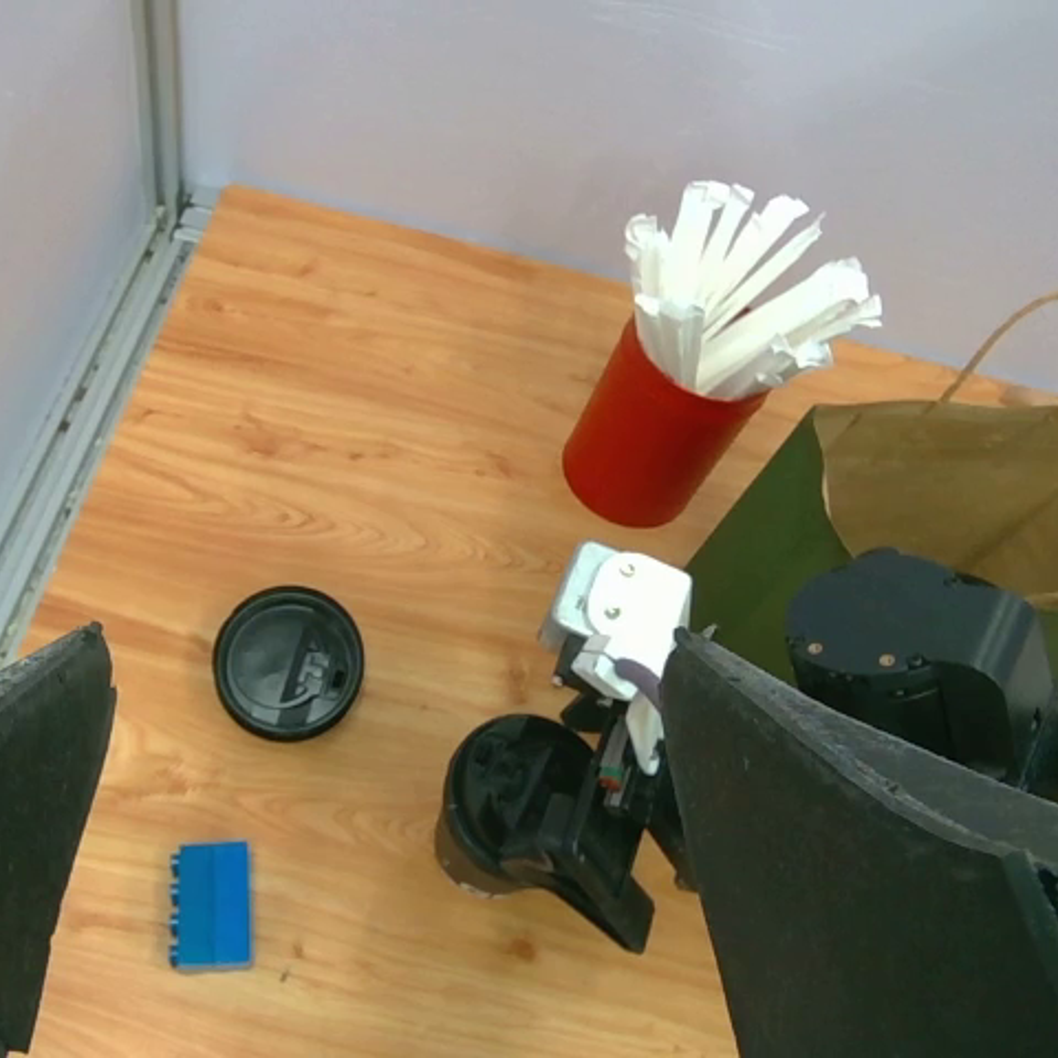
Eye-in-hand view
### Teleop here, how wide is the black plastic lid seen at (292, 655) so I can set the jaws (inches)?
3.6 inches

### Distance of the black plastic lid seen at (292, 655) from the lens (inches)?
23.3 inches

